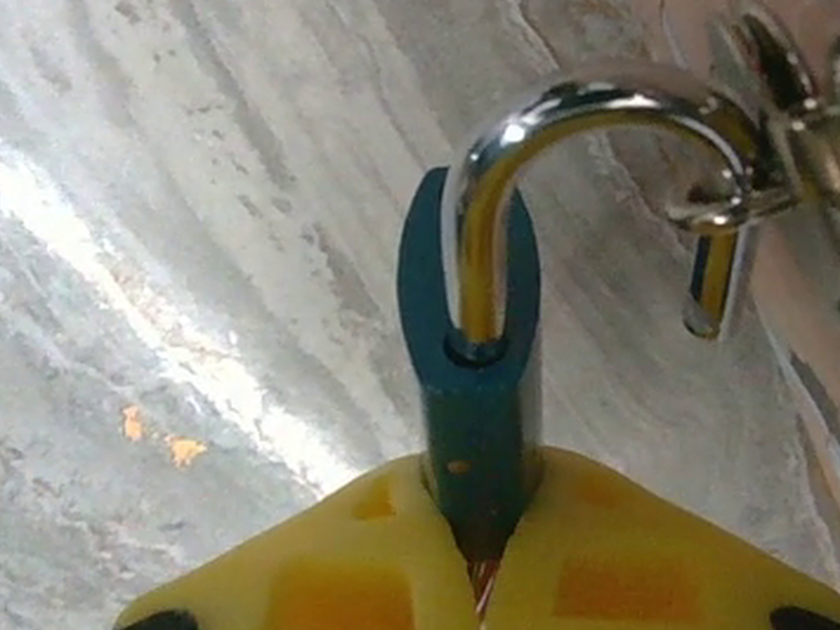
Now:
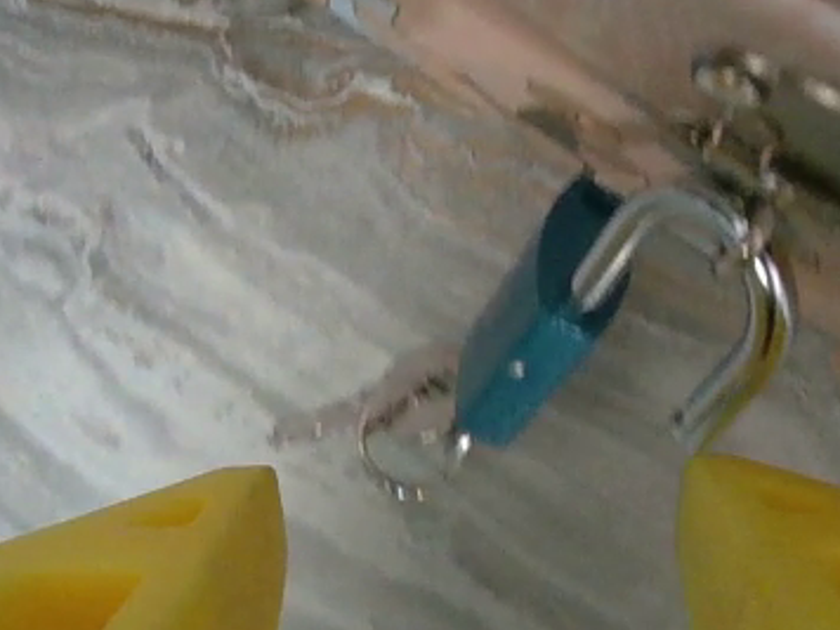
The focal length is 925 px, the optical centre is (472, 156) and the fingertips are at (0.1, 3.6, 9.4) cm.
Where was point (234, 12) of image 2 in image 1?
out of view
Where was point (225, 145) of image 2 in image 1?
out of view
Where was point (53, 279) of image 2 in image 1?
out of view
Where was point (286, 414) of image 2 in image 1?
[265, 147]
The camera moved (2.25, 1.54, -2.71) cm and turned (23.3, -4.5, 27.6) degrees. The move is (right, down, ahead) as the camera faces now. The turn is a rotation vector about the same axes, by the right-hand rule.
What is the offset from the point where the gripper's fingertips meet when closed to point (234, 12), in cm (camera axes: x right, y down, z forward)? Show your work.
In image 1: out of view, so can't triangulate
Depth by eye ~ 14.6 cm
Right of the camera = (x - centre x) * depth / focal length = (234 - 472) * 14.6 / 925 = -3.8 cm
Down from the camera = (y - centre y) * depth / focal length = (12 - 156) * 14.6 / 925 = -2.3 cm
Offset = (right, down, depth) - fingertips = (-3.8, -2.3, 14.6) - (0.1, 3.6, 9.4) = (-3.9, -5.9, 5.2) cm
Is that point where the fingertips would close? no
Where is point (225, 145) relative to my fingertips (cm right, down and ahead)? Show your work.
In image 1: out of view, so can't triangulate
Depth by eye ~ 14.1 cm
Right of the camera = (x - centre x) * depth / focal length = (225 - 472) * 14.1 / 925 = -3.8 cm
Down from the camera = (y - centre y) * depth / focal length = (145 - 156) * 14.1 / 925 = -0.2 cm
Offset = (right, down, depth) - fingertips = (-3.8, -0.2, 14.1) - (0.1, 3.6, 9.4) = (-3.9, -3.8, 4.7) cm
Is that point where the fingertips would close? no
